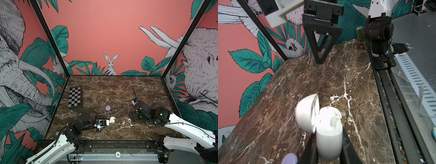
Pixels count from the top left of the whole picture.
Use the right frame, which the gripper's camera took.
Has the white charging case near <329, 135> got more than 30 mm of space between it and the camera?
Yes.

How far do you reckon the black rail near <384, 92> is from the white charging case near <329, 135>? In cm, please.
About 30.4 cm.

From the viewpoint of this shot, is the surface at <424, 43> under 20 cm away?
No.

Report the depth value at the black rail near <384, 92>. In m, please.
About 0.301 m.

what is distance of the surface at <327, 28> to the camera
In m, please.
About 0.149 m.

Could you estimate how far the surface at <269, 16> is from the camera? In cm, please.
About 16.2 cm.

